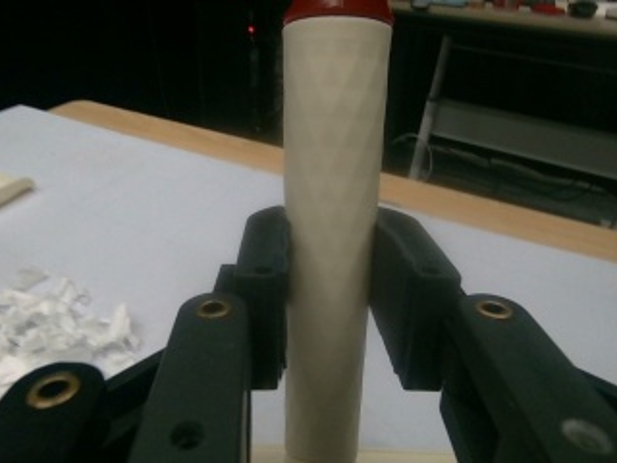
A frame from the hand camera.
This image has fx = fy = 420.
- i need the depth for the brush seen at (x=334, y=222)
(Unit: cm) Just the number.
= 8.9
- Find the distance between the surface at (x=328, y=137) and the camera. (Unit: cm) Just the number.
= 8.4
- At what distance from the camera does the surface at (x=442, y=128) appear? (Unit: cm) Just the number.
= 161.9
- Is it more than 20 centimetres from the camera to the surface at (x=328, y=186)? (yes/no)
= no
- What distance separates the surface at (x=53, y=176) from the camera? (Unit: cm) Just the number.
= 44.0
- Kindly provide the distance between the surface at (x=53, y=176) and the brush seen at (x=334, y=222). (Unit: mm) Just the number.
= 453
